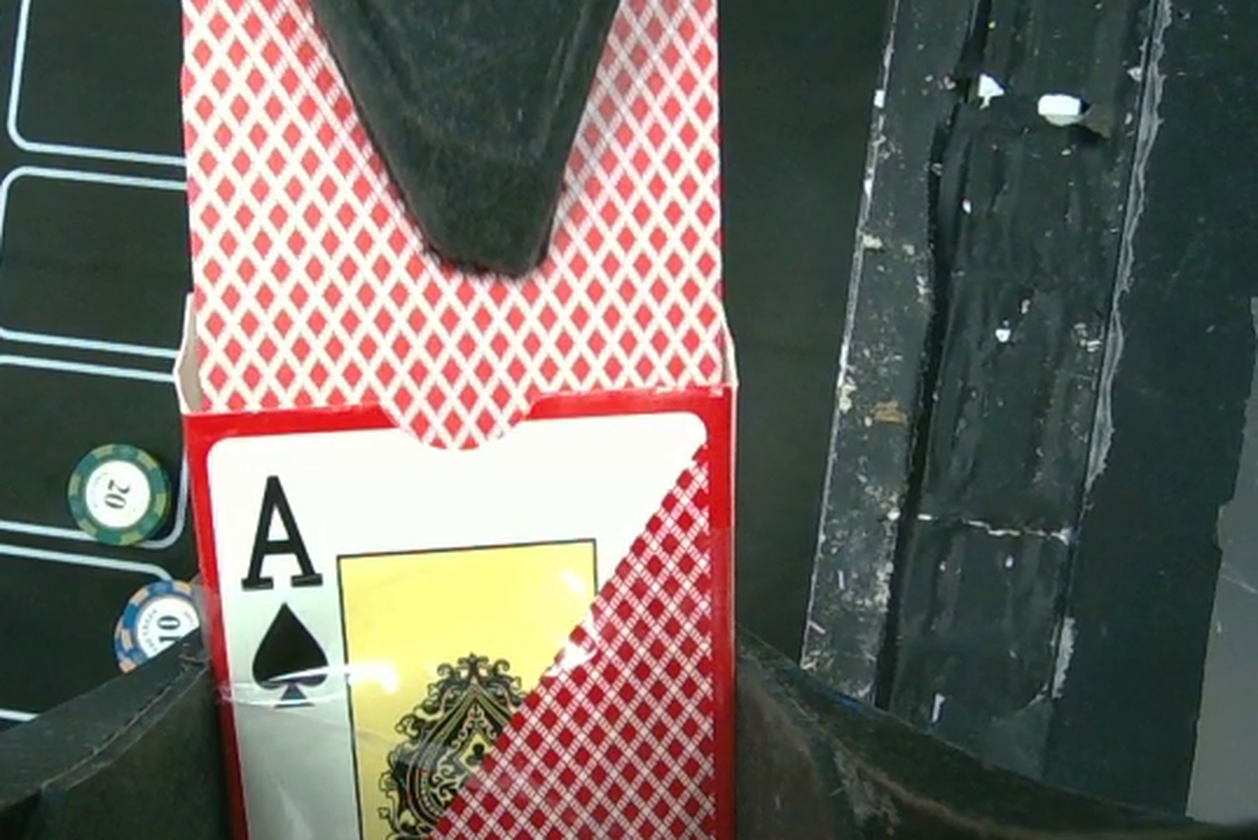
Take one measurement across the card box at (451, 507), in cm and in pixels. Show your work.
Actual size ≈ 6.5 cm
Opposite edges: (198, 508), (733, 506)
Size in the image = √((733 − 198)² + (508 − 506)²) = 535 px
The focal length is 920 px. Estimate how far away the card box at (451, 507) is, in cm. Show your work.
Distance from the camera = focal length × actual size ÷ size in the image = 920 × 6.5 ÷ 535 = 11.2 cm
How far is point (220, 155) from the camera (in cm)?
10.4
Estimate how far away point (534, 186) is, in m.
0.100
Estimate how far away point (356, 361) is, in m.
0.108
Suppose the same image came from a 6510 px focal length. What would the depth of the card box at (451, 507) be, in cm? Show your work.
Distance from the camera = focal length × actual size ÷ size in the image = 6510 × 6.5 ÷ 535 = 79.1 cm
